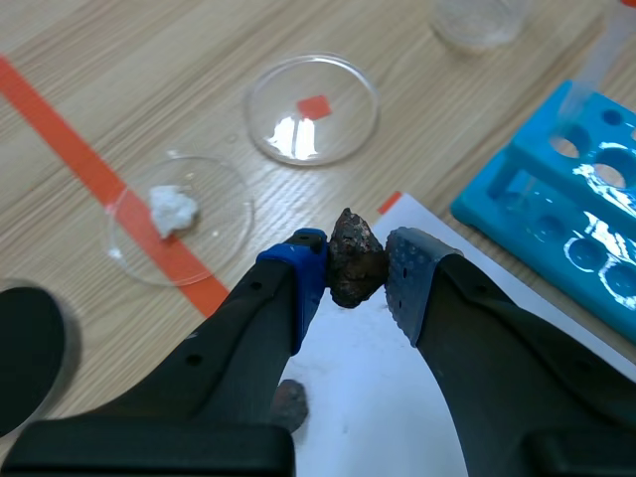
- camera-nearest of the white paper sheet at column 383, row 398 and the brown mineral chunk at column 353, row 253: The brown mineral chunk.
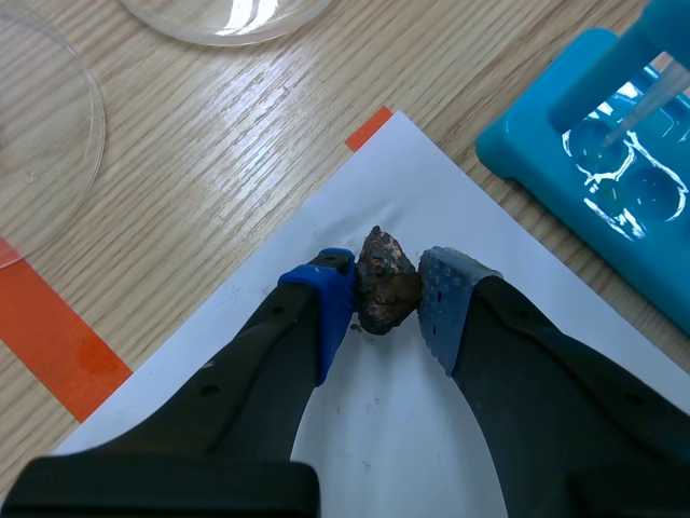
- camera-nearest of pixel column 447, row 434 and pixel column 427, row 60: Pixel column 447, row 434.
